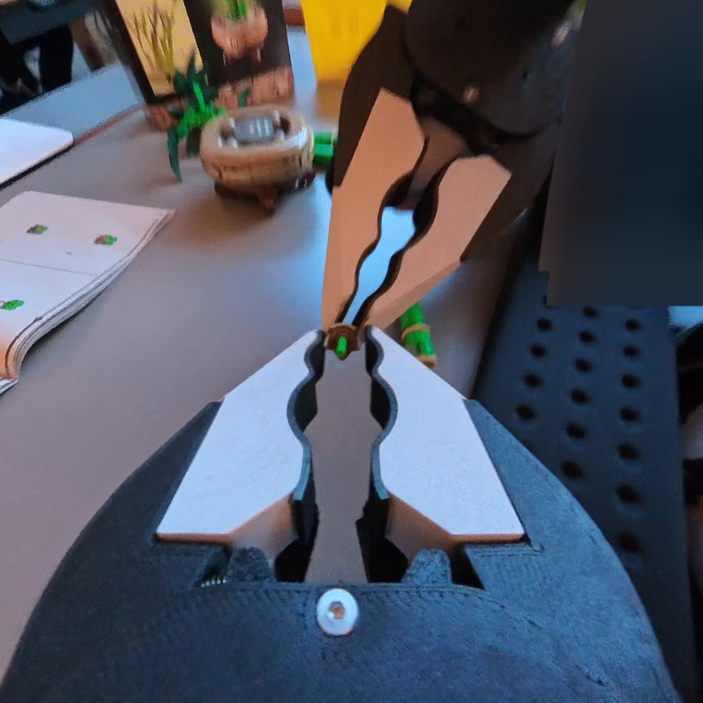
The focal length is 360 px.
> For this image, is the point at (196,557) less than 4.6 cm away from the camera?
No.
> the point at (465,434) or the point at (524,124) nearer to camera
Tell me briefly.
The point at (465,434), it seems.
> In this picture, how far from the camera is the point at (293,250)? Give it in cm. Tell me briefly.
Approximately 30.1 cm.
> Distance to the point at (186,156) exceeds distance to the point at (485,136) by how much? Give it in cm. Tell me briefly.
Around 25.2 cm deeper.
> Quick one: depth of the point at (326,563)? Give it in cm. Tell me briefly.
Approximately 16.2 cm.
> Calculate the distance from the point at (326,563) to the point at (485,136). Give it in cm. Tell me briefly.
About 20.0 cm.
> For the log: distance between the point at (465,434) and the point at (196,557)? Give it in cm. Tell me briefly.
Around 6.1 cm, point to point.
